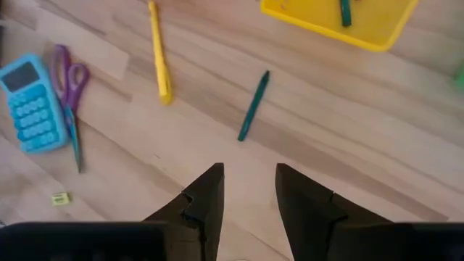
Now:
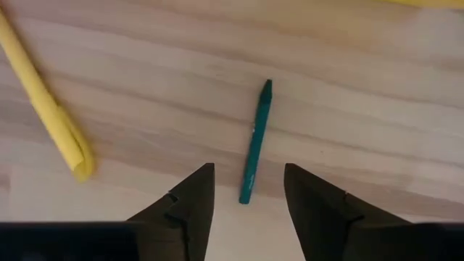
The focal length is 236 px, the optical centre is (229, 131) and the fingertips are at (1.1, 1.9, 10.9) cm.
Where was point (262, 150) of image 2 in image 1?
[256, 110]
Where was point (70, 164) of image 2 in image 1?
[160, 93]
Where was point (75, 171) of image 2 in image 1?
[161, 98]
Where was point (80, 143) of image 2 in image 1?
[168, 86]
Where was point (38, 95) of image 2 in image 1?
[158, 57]
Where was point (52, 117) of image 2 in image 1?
[161, 69]
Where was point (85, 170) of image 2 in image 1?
[166, 100]
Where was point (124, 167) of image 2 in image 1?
[184, 104]
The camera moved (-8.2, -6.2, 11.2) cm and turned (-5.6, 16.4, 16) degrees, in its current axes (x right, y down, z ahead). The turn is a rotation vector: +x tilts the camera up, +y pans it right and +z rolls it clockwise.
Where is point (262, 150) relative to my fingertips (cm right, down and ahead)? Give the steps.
Match in image 1: (256, 110)
Lens distortion: small
With the camera's turn undone = (256, 110) rotated by (5.6, -16.4, -16) degrees = (178, 89)
Disparity in x = 178 - 262 = -84 px
Pixels from centre = 178 - 229 = -51 px
Depth = (focal length * move right - pixels from centre * move ahead) / disparity = (236 * (-8.2) - (-51) * 11.2) / (-84) = (-1935.2 - (-571.2)) / (-84) = -1364 / (-84) = 16.2 cm
Right of the camera = (x - centre x) * depth / focal length = (262 - 229) * 16.2 / 236 = 2.3 cm
Down from the camera = (y - centre y) * depth / focal length = (150 - 131) * 16.2 / 236 = 1.3 cm
Offset = (right, down, depth) - fingertips = (2.3, 1.3, 16.2) - (1.1, 1.9, 10.9) = (1.2, -0.6, 5.3) cm
Is that point where the fingertips would close? no
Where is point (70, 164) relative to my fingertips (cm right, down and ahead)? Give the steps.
Match in image 1: (160, 93)
Lens distortion: small
With the camera's turn undone = (160, 93) rotated by (5.6, -16.4, -16) degrees = (63, 96)
Disparity in y = 96 - 164 = -68 px
Pixels from centre = 96 - 131 = -35 px
Depth = (focal length * move down - pixels from centre * move ahead) / disparity = (236 * (-6.2) - (-35) * 11.2) / (-68) = (-1463.2 - (-392)) / (-68) = -1071.2 / (-68) = 15.8 cm
Right of the camera = (x - centre x) * depth / focal length = (70 - 229) * 15.8 / 236 = -10.6 cm
Down from the camera = (y - centre y) * depth / focal length = (164 - 131) * 15.8 / 236 = 2.2 cm
Offset = (right, down, depth) - fingertips = (-10.6, 2.2, 15.8) - (1.1, 1.9, 10.9) = (-11.7, 0.3, 4.9) cm
Is that point where the fingertips would close? no
